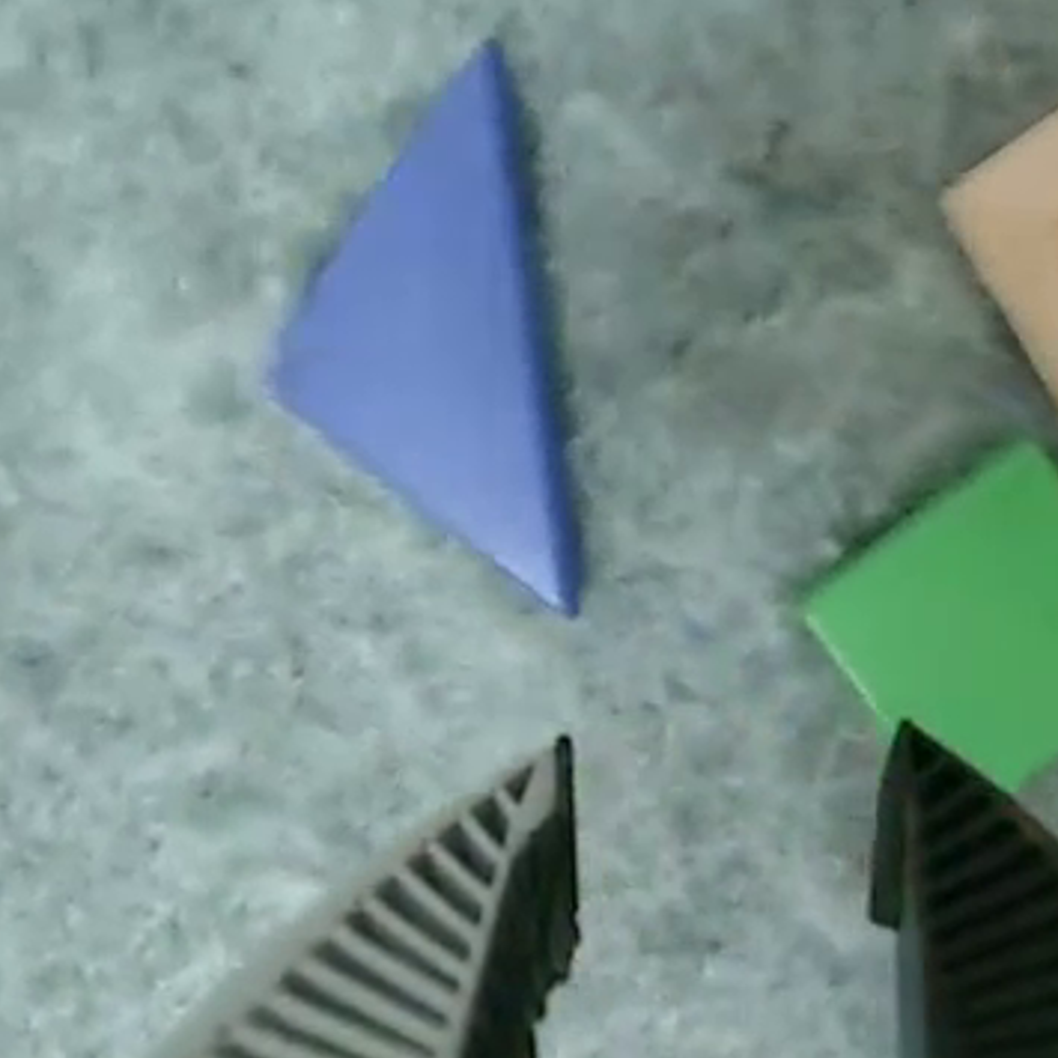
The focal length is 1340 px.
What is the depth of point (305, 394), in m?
0.16
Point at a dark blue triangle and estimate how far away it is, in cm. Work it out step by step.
Position in the image: (439, 335)
Edges: (275, 359), (547, 327)
Apparent size = √((547 - 275)² + (359 - 327)²) = 274 px
Physical size ≈ 3.2 cm
Distance from the camera = focal length · physical size / apparent size = 1340 · 3.2 / 274 = 15.6 cm
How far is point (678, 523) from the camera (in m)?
0.17
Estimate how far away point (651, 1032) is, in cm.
18.9
